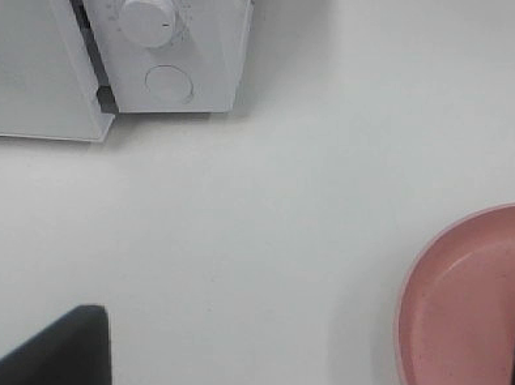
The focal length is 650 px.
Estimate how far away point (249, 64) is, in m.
0.576
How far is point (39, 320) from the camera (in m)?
0.402
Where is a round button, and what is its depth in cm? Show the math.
Location: (167, 84)
Endpoints: (147, 76), (193, 91)
Size in the image = √((193 - 147)² + (91 - 76)²) = 48 px
Actual size ≈ 3.5 cm
Depth = focal length × actual size / size in the image = 650 × 3.5 / 48 = 47.4 cm
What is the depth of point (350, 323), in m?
0.389
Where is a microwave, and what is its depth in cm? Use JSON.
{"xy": [58, 13], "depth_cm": 44.0}
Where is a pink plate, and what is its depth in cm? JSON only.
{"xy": [464, 303], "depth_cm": 38.2}
